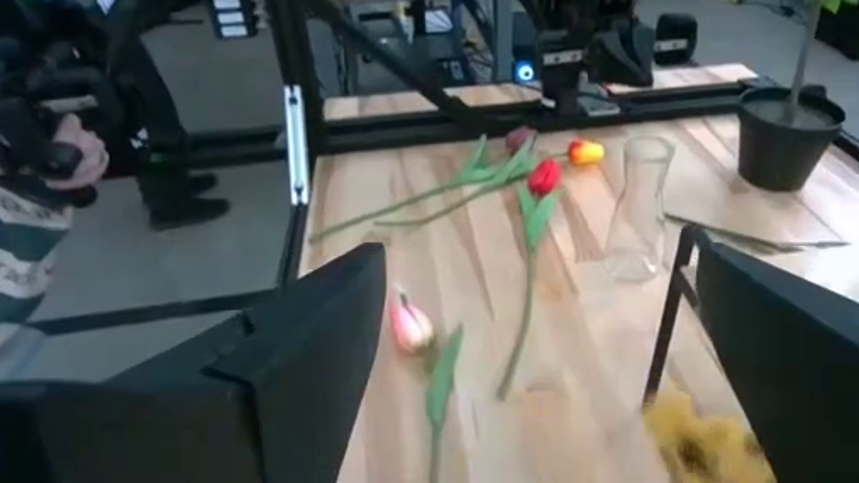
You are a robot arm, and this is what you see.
1. If detections are sorted by top-left-origin y in ascending order, which comes first, the vase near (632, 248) or the orange tulip near (587, 149)?
the orange tulip
2. Suppose a sheet of paper hides the photo's left half. Would most of the vase be hidden?
no
3. If pixel rows were numbered from the bottom of the photo upward, which of the orange tulip near (587, 149) or the vase would sit on a lower-numbered row?
the vase
